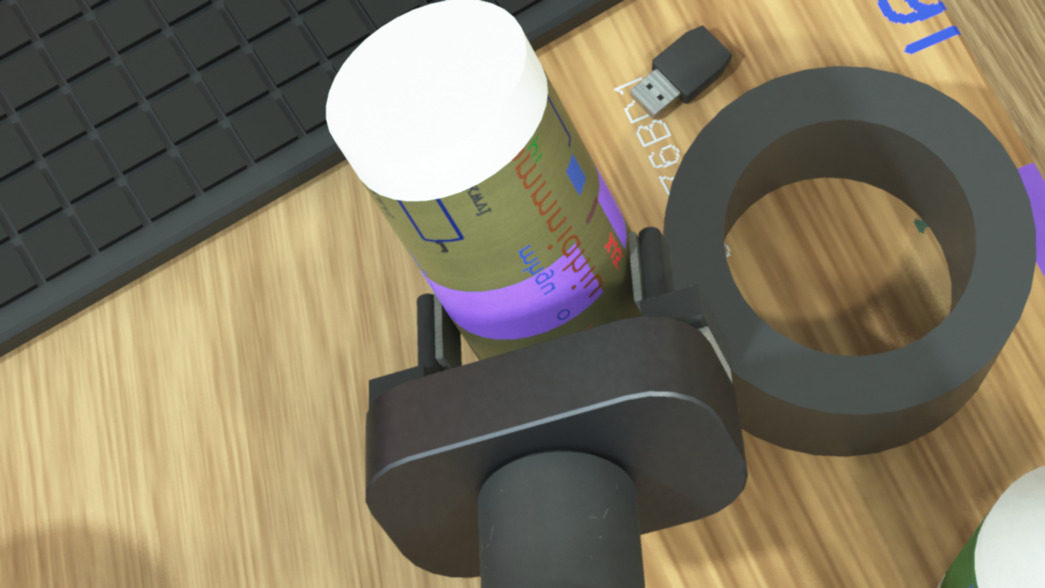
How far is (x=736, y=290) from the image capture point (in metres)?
0.703

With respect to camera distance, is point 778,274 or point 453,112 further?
point 778,274

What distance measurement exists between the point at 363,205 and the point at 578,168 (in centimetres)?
16.5

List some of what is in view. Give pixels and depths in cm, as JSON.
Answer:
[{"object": "USB stick", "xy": [682, 72], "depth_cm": 77.1}]

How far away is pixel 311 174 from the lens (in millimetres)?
762

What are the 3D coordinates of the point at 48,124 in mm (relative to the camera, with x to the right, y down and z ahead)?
(-153, -55, 757)

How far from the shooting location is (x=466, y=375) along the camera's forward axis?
604 mm

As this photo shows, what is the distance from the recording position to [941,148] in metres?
0.717

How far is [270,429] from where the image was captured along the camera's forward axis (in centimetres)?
74.0

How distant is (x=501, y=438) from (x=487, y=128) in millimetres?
78

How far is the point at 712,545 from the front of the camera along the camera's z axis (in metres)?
0.727

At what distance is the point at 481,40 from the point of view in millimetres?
599

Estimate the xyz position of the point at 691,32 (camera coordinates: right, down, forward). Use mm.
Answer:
(56, -86, 775)

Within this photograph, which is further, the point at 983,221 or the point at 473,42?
the point at 983,221

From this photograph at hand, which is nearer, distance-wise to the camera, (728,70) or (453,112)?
(453,112)

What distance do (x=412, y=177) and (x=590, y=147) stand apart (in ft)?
0.630

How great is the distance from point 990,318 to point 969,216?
1.38 inches

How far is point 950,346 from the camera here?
69.6 cm
